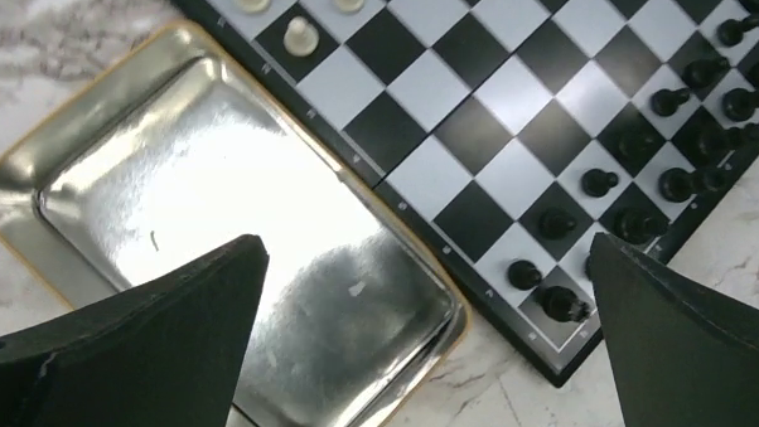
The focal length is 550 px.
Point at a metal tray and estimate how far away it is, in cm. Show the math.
Pixel: (170, 164)
Opposite edges: (68, 102), (391, 414)
Span in the image = sqrt((391 - 68)^2 + (414 - 102)^2) = 449 px
Real span ≈ 20.0 cm
Depth = focal length * real span / span in the image = 550 * 20.0 / 449 = 24.5 cm
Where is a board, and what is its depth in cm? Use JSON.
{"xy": [472, 88], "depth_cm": 28.8}
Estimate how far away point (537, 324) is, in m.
0.283
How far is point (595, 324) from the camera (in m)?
0.288
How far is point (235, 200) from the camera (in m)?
0.276
